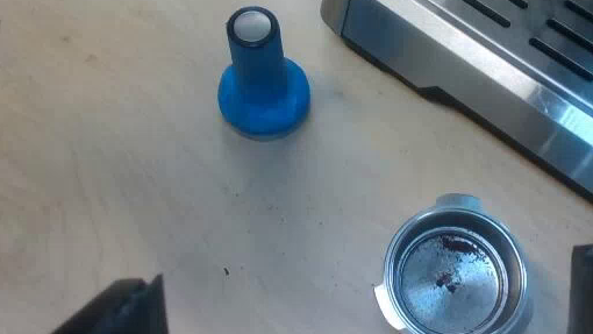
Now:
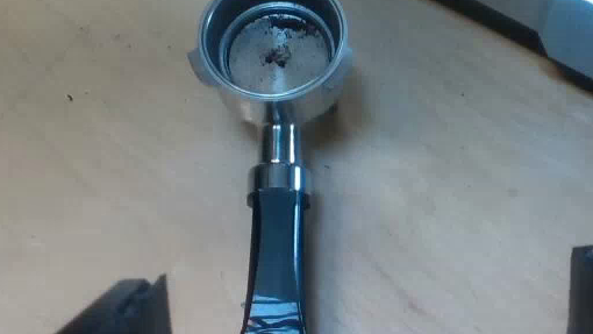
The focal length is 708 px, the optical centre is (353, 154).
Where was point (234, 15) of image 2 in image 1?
[411, 239]
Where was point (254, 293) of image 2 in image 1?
out of view
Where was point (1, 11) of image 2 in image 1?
[160, 168]
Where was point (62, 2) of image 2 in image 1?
[218, 164]
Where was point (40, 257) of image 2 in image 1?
out of view
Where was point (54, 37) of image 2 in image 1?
[210, 202]
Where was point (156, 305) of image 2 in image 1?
on the gripper
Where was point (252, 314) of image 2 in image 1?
out of view
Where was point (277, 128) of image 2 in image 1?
out of view
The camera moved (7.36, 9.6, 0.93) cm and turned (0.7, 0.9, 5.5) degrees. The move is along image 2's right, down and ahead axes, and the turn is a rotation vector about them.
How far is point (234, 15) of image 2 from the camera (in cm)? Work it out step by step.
Same point in image 1: (411, 239)
Lens distortion: small
With the camera's turn undone = (411, 239) rotated by (-0.7, -0.9, -5.5) degrees = (408, 242)
Parallax in y = 242 − 15 = 227 px
Pixels from centre = 242 − 154 = 88 px
Depth = (focal length × move down − pixels from centre × move ahead) ÷ parallax = (708 × 9.6 − 88 × 0.93) ÷ 227 = (6796.8 − 81.84) ÷ 227 = 6714.96 ÷ 227 = 29.6 cm
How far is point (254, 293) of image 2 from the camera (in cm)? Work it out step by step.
Same point in image 1: out of view, so can't triangulate
Depth ≈ 26.8 cm
